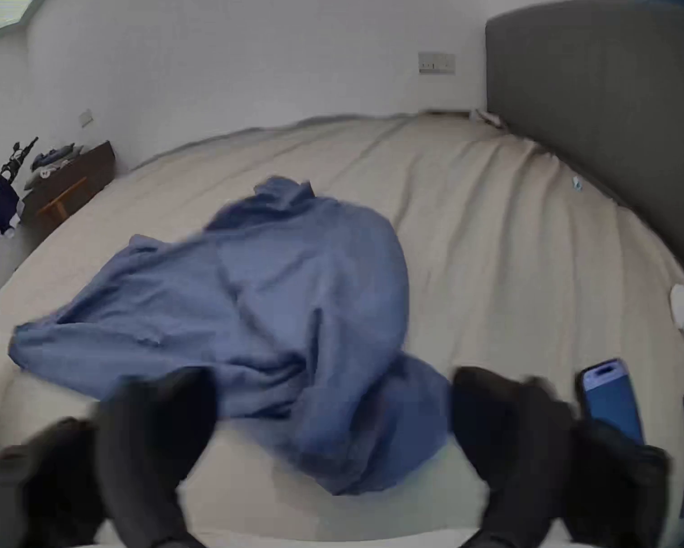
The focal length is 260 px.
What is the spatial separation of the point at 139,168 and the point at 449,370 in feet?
5.269

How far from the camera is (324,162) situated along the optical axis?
1.878ft

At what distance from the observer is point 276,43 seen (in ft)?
2.691

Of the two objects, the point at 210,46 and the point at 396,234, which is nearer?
the point at 396,234

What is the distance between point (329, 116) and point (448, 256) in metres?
1.096

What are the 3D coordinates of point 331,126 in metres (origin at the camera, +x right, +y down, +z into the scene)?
(-0.038, -0.571, 0.891)

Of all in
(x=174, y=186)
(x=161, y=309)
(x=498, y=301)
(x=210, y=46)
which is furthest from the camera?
(x=210, y=46)

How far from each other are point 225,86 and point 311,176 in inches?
38.97

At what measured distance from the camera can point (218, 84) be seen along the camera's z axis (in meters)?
0.945

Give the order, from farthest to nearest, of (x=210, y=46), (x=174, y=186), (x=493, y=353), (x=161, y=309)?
(x=210, y=46)
(x=174, y=186)
(x=161, y=309)
(x=493, y=353)

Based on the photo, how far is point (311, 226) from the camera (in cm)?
34.7

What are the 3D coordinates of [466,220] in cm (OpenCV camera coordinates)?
(17.9, -7.4, 33.5)

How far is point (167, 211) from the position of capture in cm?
48.7

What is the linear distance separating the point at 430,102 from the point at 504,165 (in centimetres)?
76.9

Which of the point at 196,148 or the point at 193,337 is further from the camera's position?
the point at 196,148

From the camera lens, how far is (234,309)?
260 millimetres

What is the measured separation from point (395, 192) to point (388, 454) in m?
0.378

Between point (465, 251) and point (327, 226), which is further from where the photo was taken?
point (327, 226)

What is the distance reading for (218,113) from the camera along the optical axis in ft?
3.468

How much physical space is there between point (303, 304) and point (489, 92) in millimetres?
1272

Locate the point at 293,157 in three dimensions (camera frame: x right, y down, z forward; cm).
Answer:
(-12.9, -30.9, 63.0)

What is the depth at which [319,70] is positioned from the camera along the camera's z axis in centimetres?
92.2

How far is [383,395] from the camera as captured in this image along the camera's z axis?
174 mm
